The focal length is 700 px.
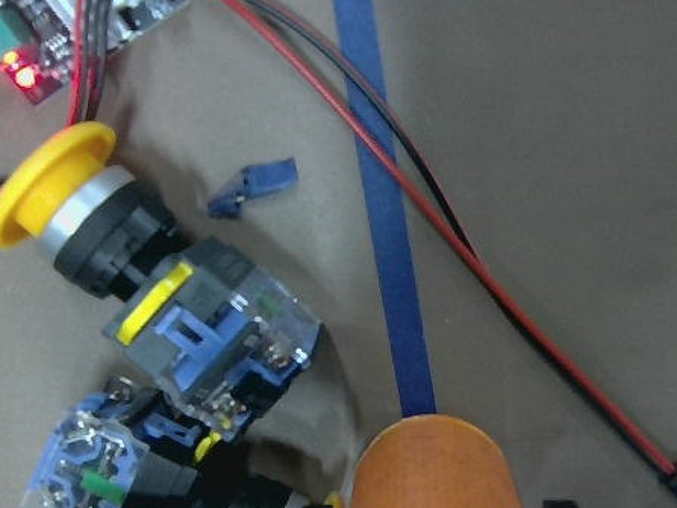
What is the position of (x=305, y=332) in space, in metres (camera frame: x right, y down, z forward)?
(-0.008, 0.019, 0.172)

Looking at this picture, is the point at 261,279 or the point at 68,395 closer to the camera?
the point at 261,279

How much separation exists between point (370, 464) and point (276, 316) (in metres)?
0.047

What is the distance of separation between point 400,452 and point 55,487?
8.8 cm

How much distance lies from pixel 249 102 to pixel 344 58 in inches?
1.08

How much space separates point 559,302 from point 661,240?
3.2 cm

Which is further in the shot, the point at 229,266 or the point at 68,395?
the point at 68,395

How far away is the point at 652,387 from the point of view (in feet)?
0.638

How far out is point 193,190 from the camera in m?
0.192

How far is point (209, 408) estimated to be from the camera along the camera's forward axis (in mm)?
165

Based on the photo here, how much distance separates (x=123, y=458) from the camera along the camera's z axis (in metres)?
0.176

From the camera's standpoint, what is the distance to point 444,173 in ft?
0.615

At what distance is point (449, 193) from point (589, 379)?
0.221 feet

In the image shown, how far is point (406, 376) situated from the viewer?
0.650ft

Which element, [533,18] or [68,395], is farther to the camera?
[68,395]

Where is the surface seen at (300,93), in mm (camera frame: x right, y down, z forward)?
(-10, -42, 186)

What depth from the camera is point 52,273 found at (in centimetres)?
19.8

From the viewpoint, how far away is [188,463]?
0.580 feet

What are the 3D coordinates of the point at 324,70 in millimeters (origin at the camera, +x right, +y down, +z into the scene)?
(-3, -47, 185)

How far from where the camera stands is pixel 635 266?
0.189 meters

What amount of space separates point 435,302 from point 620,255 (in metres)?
0.052
